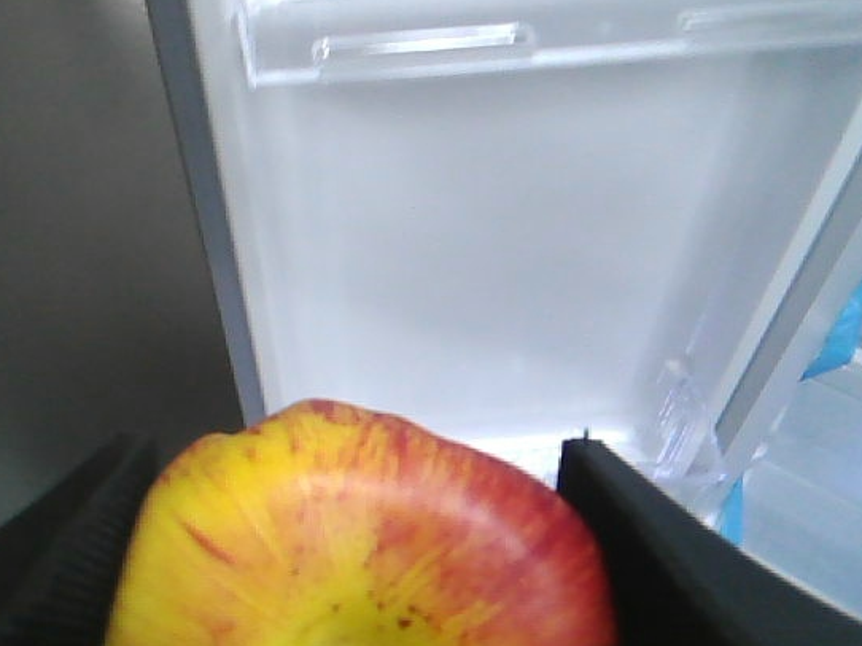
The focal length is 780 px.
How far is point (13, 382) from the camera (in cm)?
139.2
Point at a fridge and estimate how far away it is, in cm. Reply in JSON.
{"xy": [531, 194], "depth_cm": 44.5}
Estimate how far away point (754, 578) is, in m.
0.08
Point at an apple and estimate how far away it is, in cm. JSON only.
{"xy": [330, 552], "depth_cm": 8.6}
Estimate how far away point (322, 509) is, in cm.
8.8
